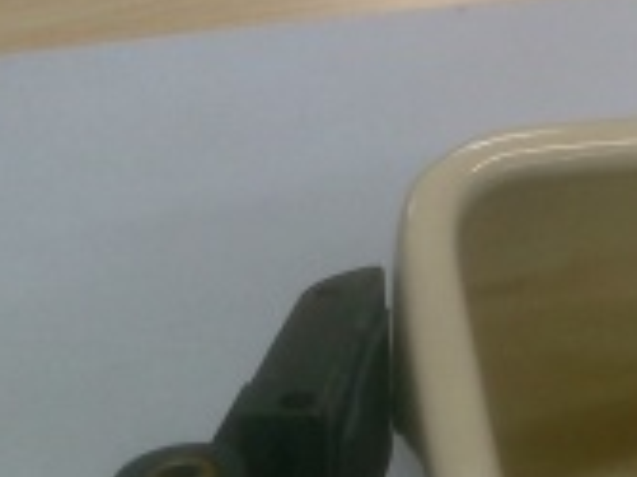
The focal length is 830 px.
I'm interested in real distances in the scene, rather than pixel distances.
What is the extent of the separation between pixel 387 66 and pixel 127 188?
87 millimetres

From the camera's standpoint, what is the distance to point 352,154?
24.3 centimetres

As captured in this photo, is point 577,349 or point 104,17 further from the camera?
point 104,17

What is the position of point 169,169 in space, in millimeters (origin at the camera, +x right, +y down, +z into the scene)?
(-40, -19, 241)

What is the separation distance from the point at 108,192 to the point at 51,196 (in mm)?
14

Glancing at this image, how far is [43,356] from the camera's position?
0.688 feet

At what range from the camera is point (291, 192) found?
0.772 feet

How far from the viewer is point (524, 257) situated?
9.3cm

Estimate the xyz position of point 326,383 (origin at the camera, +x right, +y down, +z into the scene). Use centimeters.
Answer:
(0.1, 1.3, 7.6)

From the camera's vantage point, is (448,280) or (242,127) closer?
(448,280)

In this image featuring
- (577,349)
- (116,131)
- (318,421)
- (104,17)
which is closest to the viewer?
(318,421)

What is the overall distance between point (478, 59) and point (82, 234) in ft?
0.43

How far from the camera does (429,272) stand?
0.08 metres

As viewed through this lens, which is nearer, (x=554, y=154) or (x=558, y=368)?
(x=554, y=154)

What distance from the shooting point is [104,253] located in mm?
226

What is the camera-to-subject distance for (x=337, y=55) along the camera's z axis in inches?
10.43

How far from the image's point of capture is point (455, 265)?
80 millimetres

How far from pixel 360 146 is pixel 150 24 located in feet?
0.34

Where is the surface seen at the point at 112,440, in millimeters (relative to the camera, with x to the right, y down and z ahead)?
(-46, 46, 197)

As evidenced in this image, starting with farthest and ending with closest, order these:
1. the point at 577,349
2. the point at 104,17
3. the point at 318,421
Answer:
the point at 104,17 > the point at 577,349 > the point at 318,421

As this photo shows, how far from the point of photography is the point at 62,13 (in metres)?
0.31

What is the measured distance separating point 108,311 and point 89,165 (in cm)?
4.7
